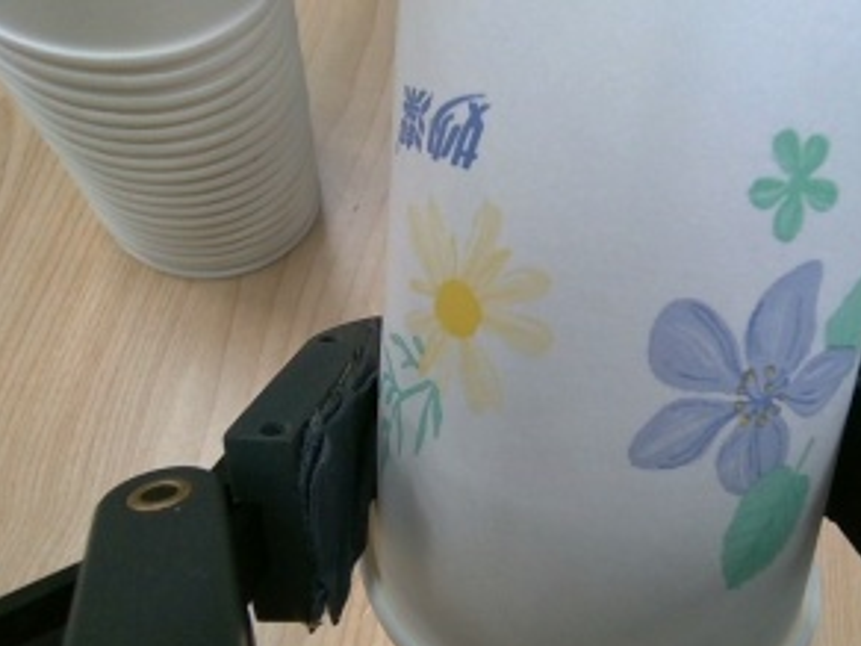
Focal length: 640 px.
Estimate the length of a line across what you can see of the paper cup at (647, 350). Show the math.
Physical size ≈ 5.3 cm
Edge pixels: (386, 335), (857, 362)
Size in the image = sqrt((857 - 386)^2 + (362 - 335)^2) = 472 px
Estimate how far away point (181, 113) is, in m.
0.150
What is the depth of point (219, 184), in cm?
17.7
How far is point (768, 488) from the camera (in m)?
0.069
